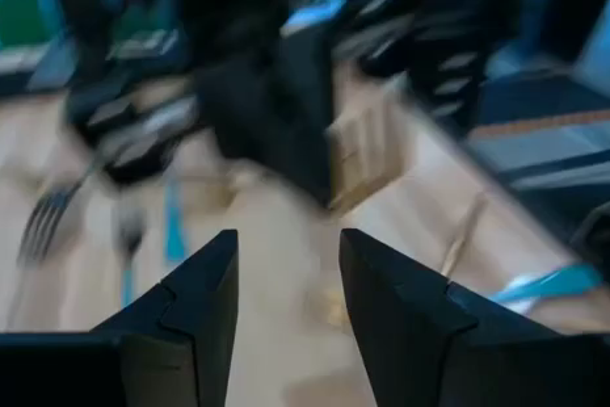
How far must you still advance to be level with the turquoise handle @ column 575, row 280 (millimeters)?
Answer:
144 mm.
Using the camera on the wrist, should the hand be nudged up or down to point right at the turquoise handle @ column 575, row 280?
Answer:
Down.
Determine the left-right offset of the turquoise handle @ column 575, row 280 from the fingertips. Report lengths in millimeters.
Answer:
Right by 206 mm.
